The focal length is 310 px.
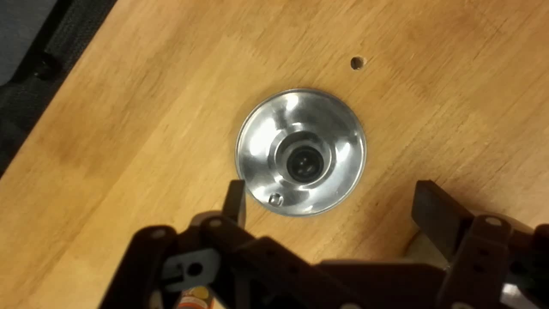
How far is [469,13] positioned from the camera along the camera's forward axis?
0.718 feet

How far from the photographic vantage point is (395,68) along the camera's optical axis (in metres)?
0.225

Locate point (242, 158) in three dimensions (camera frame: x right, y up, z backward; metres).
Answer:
(-0.024, -0.002, -0.226)

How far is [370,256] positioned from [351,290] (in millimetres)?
199

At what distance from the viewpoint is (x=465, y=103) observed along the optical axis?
23.3 centimetres

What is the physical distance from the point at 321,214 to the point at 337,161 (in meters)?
0.048

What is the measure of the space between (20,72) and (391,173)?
0.907 feet

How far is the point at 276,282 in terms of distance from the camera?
0.079 metres

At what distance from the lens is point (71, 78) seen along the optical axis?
21.6cm

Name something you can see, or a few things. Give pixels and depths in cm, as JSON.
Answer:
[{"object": "lid", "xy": [300, 152], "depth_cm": 20.8}]

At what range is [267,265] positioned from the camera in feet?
0.277

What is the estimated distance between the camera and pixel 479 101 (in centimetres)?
23.3

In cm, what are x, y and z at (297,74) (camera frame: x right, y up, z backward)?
(1.5, 5.8, -22.3)

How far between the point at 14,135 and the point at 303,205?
0.224 metres

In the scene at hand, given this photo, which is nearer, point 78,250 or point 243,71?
point 243,71

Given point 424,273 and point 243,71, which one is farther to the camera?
point 243,71

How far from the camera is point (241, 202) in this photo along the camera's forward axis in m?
0.133

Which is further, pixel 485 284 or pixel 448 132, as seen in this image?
pixel 448 132
